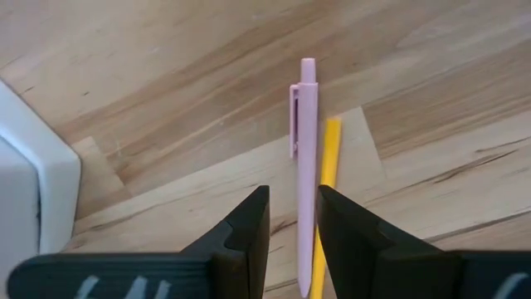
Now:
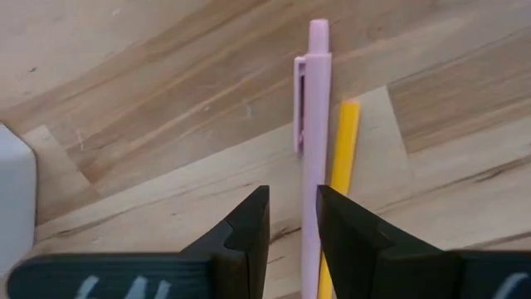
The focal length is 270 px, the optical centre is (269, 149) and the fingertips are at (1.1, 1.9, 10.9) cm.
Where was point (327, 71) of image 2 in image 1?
[315, 95]
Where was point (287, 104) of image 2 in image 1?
[284, 120]
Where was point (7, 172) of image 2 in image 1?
[61, 174]
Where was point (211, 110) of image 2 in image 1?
[224, 125]
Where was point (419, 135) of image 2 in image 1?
[389, 145]
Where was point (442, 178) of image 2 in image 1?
[410, 179]
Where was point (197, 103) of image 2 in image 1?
[214, 119]
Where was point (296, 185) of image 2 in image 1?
[292, 185]
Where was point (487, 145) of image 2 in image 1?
[443, 152]
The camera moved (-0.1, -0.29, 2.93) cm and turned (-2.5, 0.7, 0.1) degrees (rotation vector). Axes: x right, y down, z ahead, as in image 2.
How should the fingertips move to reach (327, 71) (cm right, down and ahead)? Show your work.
Match in image 1: (315, 95)
Lens distortion: small
Without the rotation = (315, 95) rotated by (2.5, -0.7, -0.1) degrees = (312, 83)
Shift in x = 312 − 327 = -15 px
Pixels from centre = 312 − 269 = 43 px
Depth = (focal length × move right − pixels from centre × move ahead) ÷ shift = (270 × (-0.1) − 43 × 2.93) ÷ (-15) = (-27 − 125.99) ÷ (-15) = -152.99 ÷ (-15) = 10.2 cm
Right of the camera = (x − centre x) × depth ÷ focal length = (327 − 269) × 10.2 ÷ 270 = 2.2 cm
Down from the camera = (y − centre y) × depth ÷ focal length = (71 − 149) × 10.2 ÷ 270 = -2.9 cm
Offset = (right, down, depth) − fingertips = (2.2, -2.9, 10.2) − (1.1, 1.9, 10.9) = (1.1, -4.8, -0.7) cm
Would the fingertips close on that exact spot? no
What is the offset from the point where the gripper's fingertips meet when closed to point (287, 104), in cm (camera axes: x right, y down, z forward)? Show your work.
Match in image 1: (284, 120)
Lens distortion: small
Without the rotation = (284, 120) rotated by (2.5, -0.7, -0.1) degrees = (281, 108)
Shift in x = 281 − 287 = -6 px, too small to triangulate
Estimated depth ≈ 10.8 cm
Right of the camera = (x − centre x) × depth ÷ focal length = (287 − 269) × 10.8 ÷ 270 = 0.7 cm
Down from the camera = (y − centre y) × depth ÷ focal length = (104 − 149) × 10.8 ÷ 270 = -1.8 cm
Offset = (right, down, depth) − fingertips = (0.7, -1.8, 10.8) − (1.1, 1.9, 10.9) = (-0.4, -3.7, -0.1) cm
Would the fingertips close on that exact spot? no
